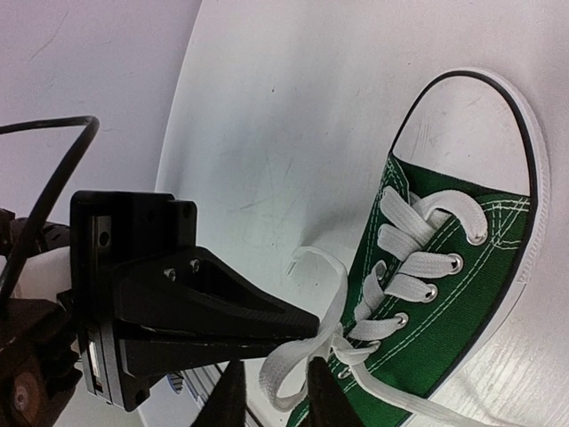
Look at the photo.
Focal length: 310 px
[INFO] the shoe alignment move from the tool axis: 70 millimeters to the right, then 21 millimeters up.
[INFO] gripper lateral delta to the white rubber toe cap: 76 millimeters to the right.
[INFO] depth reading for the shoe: 116 millimeters.
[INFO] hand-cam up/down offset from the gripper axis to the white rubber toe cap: 69 millimeters up.
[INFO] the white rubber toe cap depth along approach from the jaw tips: 54 millimeters.
